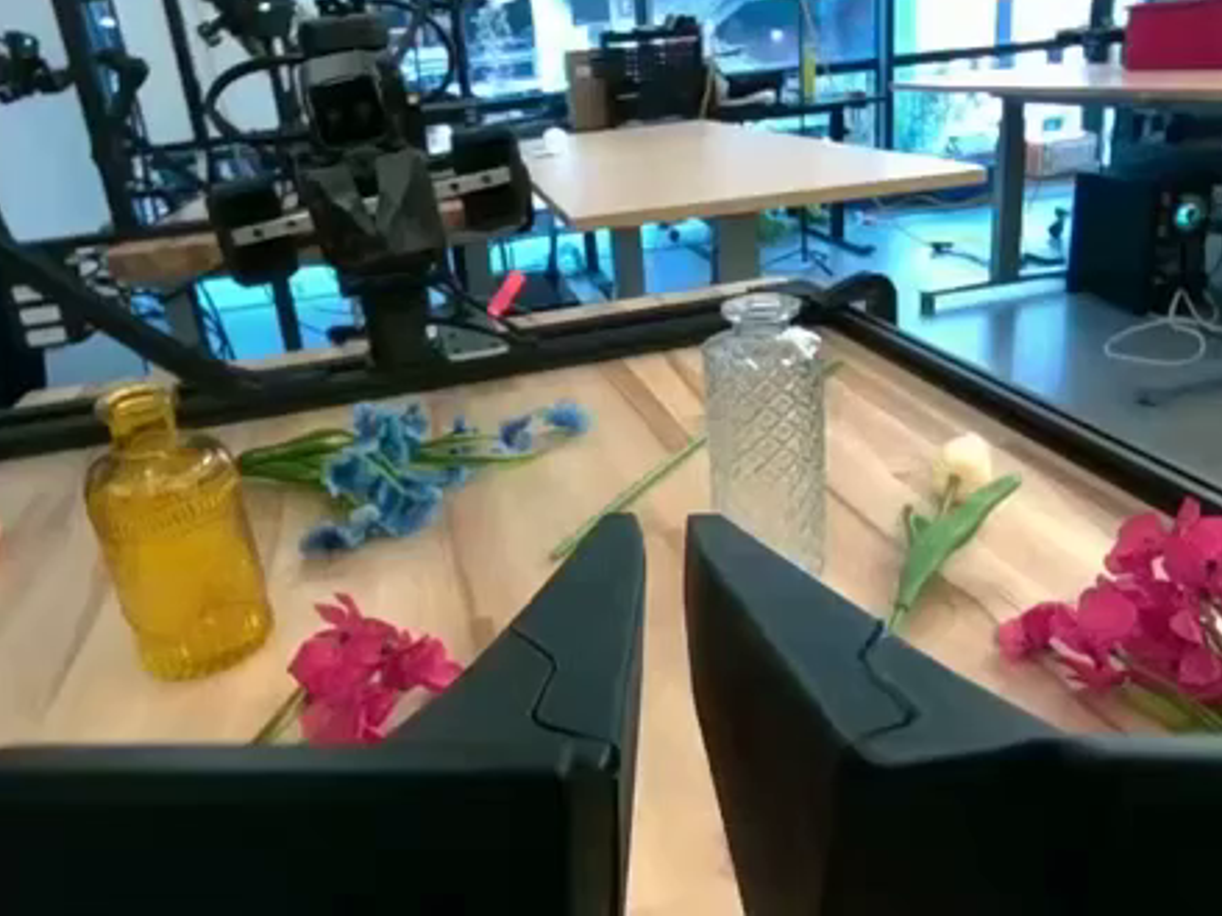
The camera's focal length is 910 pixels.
(1) quick one: x, y, z of the blue flower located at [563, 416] from the camera in centimetres? axes x right, y down, z forward.
Solution: (-2.1, 0.7, 64.5)
(2) Estimate the offset from the camera to the yellow vase in centimetres, expressed along x right, y down, z forward.
Solution: (-18.2, 3.4, 38.0)
